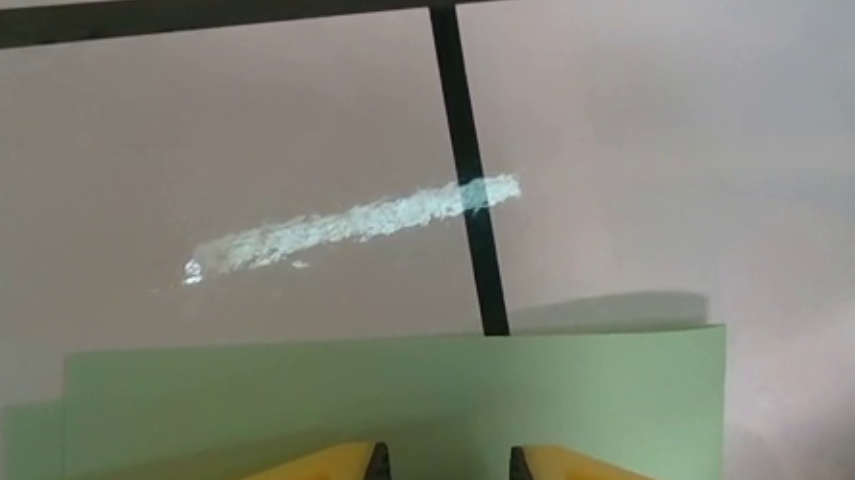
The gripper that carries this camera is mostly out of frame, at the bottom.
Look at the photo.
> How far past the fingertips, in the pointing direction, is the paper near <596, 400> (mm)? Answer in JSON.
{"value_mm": 17}
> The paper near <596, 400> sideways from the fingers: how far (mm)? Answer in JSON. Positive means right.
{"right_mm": 21}
